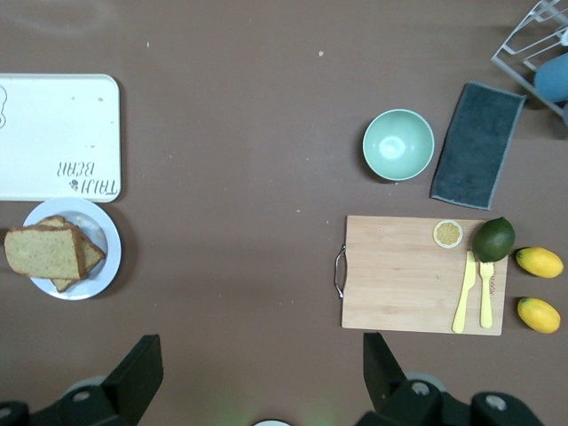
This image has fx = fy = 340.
1. Judging by the image, how wide do you think the lemon slice is?
Roughly 5.9cm.
2. Checking: how far is the round plate at (82, 212) from the wooden cutting board at (403, 280)?
Roughly 68.3cm.
3. Depth estimate for the round plate at (82, 212), please.
Roughly 71.5cm.
4. How far into the scene is the wooden cutting board, counting from the camera?
Roughly 70.4cm.
